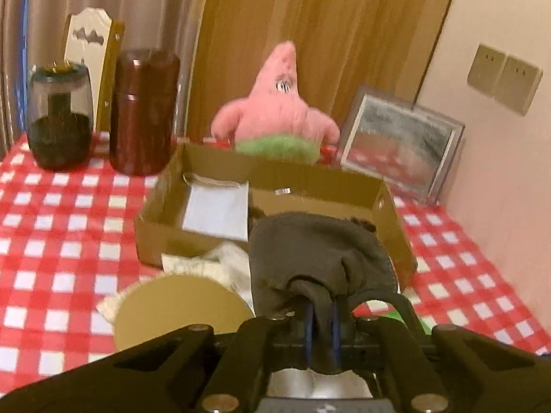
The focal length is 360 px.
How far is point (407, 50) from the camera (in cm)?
71.3
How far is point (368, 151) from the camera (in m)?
0.676
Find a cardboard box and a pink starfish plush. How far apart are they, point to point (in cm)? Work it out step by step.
Cardboard box: at (280, 186), depth ~ 57.9 cm
Pink starfish plush: at (272, 124), depth ~ 56.3 cm
Gap in the image plane ~ 10.2 cm
Depth gap = 57.9 - 56.3 = 1.6 cm
Distance = sqrt(gap in the image plane**2 + depth gap**2) = sqrt(10.2**2 + 1.6**2) = 10.3 cm
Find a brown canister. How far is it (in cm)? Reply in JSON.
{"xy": [147, 74], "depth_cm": 45.1}
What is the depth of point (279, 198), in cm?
57.1
